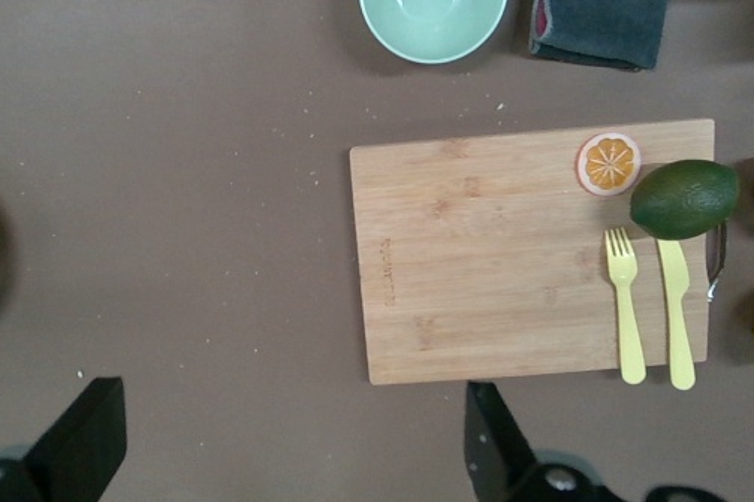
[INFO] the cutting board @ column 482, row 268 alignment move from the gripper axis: right: 150 mm, down: 64 mm
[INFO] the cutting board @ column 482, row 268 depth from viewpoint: 549 mm
